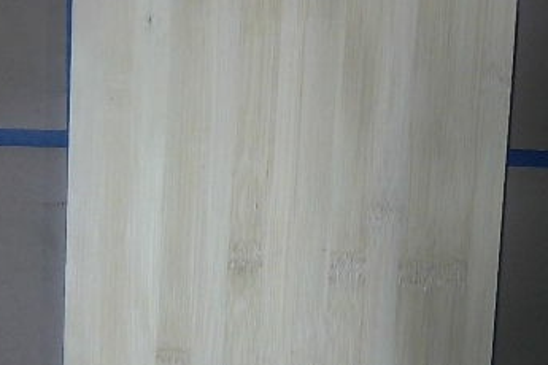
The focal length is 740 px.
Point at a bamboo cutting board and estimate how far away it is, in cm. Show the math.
Position in the image: (288, 146)
Edges: (69, 233), (497, 258)
Size in pixels = √((497 − 69)² + (258 − 233)²) = 429 px
Actual size ≈ 24.1 cm
Depth = focal length × actual size / size in pixels = 740 × 24.1 / 429 = 41.6 cm
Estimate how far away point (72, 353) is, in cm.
42.1
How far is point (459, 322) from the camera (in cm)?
41.5
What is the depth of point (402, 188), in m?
0.41
